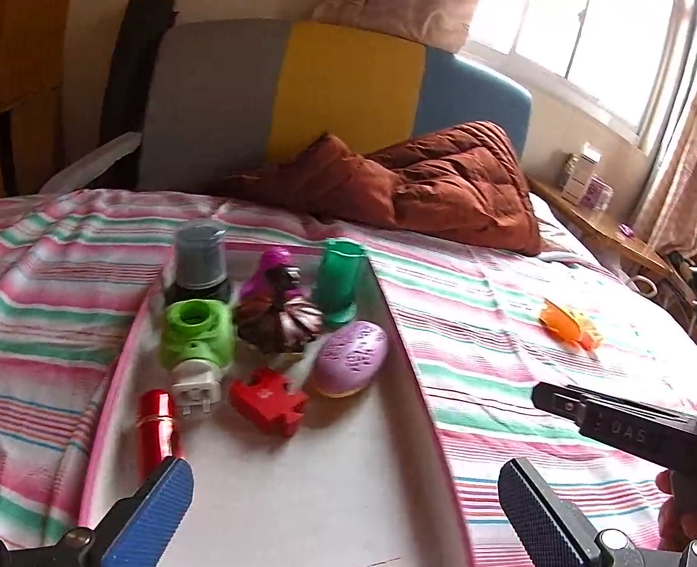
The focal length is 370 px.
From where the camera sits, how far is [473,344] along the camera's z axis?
0.337 m

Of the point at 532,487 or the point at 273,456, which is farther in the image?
the point at 273,456

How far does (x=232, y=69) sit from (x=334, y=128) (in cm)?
33.8

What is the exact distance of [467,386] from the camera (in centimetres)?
28.3

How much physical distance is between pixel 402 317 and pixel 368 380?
115mm

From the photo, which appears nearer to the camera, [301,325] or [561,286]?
[301,325]

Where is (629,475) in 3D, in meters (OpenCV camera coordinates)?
(0.265, 0.161, 0.231)

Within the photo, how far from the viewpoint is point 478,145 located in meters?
0.686

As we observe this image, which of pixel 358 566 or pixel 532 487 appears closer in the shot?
pixel 532 487

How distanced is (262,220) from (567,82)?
150.6 cm

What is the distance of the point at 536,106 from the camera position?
1227mm

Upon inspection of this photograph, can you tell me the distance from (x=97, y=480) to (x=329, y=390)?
15.0cm

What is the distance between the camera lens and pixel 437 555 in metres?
0.155

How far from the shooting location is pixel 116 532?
5.6 cm

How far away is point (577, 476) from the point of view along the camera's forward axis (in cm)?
22.2

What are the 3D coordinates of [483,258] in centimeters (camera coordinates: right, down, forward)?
(19.9, -4.3, 51.9)

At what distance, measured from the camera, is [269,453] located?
195 mm

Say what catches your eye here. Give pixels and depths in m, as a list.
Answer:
- pink tray (318, 501): 0.175 m
